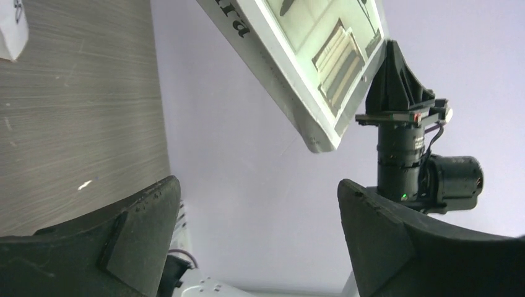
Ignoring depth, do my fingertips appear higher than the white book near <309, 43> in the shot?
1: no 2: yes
1
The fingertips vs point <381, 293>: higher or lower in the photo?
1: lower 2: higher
2
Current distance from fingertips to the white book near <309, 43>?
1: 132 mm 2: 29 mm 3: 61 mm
1
